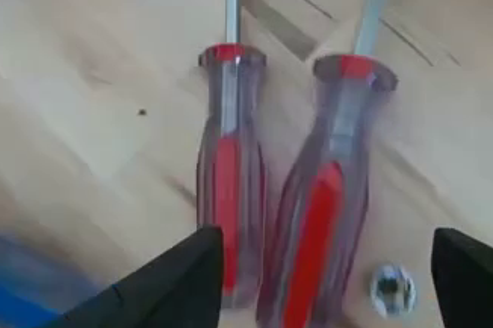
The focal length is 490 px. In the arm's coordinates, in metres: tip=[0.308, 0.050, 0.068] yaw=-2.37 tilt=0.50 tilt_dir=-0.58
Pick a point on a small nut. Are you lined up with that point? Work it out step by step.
Small nut: at (390, 289)
Going straight down, the gripper lands at: (334, 237)
Offset right in the picture ~ 0.019 m
Offset up in the picture ~ -0.018 m
Picture right, in the arm's axes = (cos(yaw), sin(yaw)) = (cos(-2.37), sin(-2.37)) = (-0.717, -0.697)
Picture up, in the arm's axes = (-sin(yaw), cos(yaw)) = (0.697, -0.717)
Move = offset right * picture right + offset up * picture up = 0.019 * (-0.717, -0.697) + (-0.018) * (0.697, -0.717) = (-0.026, 0.000) m
Target = tip + move = (0.308, 0.050) + (-0.026, 0.000) = (0.282, 0.050) m
Distance to move = sqrt((-0.026)**2 + 0.000**2) = 0.026 m
Lined up (within 0.02 m)? 0.026 >= 0.02, so no
